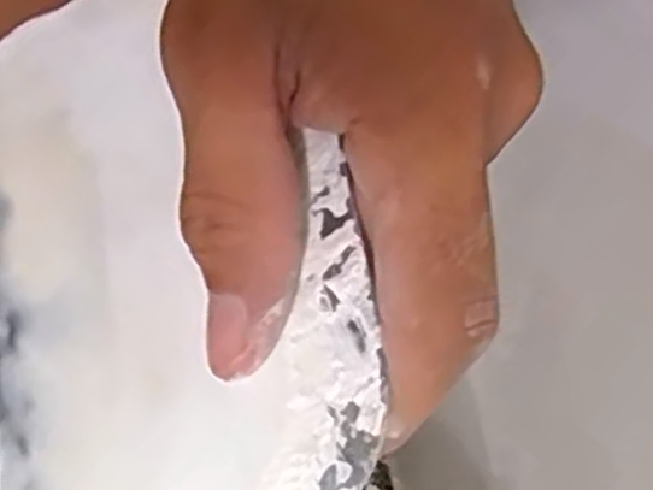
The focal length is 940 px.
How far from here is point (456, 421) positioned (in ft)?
1.496

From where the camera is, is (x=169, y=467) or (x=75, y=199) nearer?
(x=169, y=467)

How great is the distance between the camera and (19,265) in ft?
0.729

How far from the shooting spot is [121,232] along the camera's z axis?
0.208 meters

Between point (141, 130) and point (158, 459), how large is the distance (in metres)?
0.076

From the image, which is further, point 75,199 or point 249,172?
point 75,199

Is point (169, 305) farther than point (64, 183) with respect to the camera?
No

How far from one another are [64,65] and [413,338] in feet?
0.399

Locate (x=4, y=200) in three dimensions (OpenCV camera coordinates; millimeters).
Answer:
(-79, -11, 231)

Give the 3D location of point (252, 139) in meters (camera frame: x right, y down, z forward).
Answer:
(-0.014, -0.020, 0.174)

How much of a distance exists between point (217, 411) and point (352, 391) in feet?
0.091

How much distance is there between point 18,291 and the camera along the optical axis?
8.63 inches

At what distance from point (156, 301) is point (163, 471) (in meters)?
0.035

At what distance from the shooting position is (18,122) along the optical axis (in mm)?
236

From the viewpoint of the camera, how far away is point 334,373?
177 mm

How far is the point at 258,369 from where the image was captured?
180 millimetres

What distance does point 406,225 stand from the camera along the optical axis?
0.160 meters

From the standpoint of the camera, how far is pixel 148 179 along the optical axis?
20.9cm

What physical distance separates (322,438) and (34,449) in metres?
0.070

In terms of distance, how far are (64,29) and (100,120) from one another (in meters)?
0.032

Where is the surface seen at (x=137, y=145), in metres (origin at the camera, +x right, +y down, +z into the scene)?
(-0.043, -0.023, 0.215)

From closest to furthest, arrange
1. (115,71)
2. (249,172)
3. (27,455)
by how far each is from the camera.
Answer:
(249,172)
(27,455)
(115,71)

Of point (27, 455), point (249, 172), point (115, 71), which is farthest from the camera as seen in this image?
point (115, 71)
